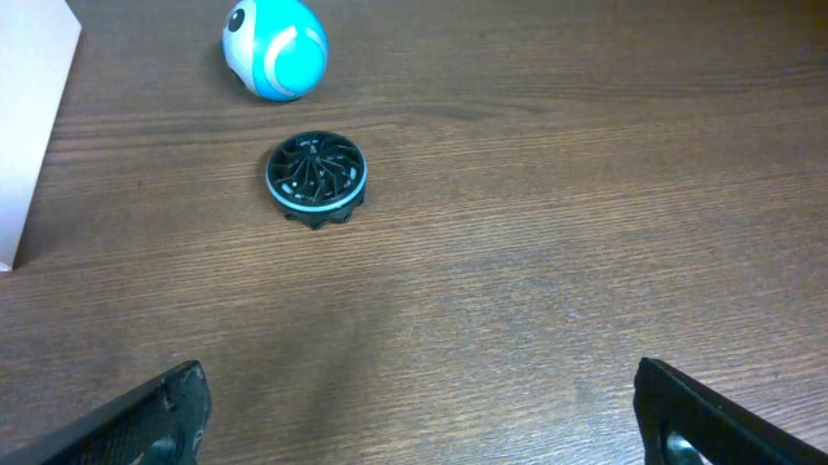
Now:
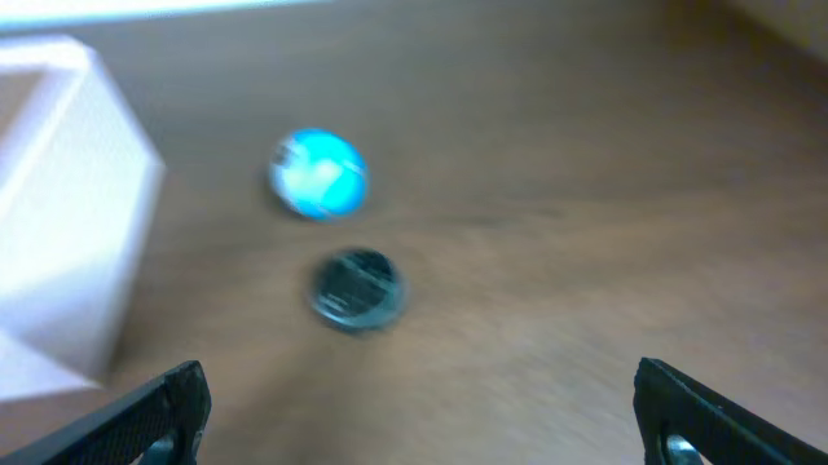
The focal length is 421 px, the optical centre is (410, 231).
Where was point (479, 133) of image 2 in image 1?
[461, 16]
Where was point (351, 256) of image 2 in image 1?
[312, 141]
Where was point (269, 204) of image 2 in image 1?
[217, 78]
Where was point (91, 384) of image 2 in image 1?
[3, 272]
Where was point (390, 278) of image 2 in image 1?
[357, 166]
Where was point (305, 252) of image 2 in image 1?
[258, 136]
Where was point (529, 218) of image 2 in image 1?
[511, 113]
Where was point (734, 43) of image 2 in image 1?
out of view
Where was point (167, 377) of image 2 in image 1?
on the gripper
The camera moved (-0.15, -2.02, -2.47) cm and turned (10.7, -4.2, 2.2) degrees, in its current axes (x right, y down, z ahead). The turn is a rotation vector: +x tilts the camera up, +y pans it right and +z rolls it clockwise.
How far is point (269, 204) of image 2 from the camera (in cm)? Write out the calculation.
Same point in image 1: (217, 78)
Lens distortion: small
With the camera's turn undone = (217, 78) rotated by (-10.7, 4.2, -2.2) degrees = (257, 172)
Shift in y = 172 - 204 = -32 px
Pixels from centre = 172 - 231 = -59 px
Depth = (focal length * move down - pixels from centre * move ahead) / shift = (421 * (-2.02) - (-59) * (-2.47)) / (-32) = (-850.42 - 145.73) / (-32) = -996.15 / (-32) = 31.1 cm
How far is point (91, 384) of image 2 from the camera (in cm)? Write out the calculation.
Same point in image 1: (3, 272)
Lens distortion: small
With the camera's turn undone = (3, 272) rotated by (-10.7, 4.2, -2.2) degrees = (48, 363)
Shift in x = 48 - 91 = -43 px
Pixels from centre = 48 - 410 = -362 px
Depth = (focal length * move right - pixels from centre * move ahead) / shift = (421 * (-0.15) - (-362) * (-2.47)) / (-43) = (-63.15 - 894.14) / (-43) = -957.29 / (-43) = 22.3 cm
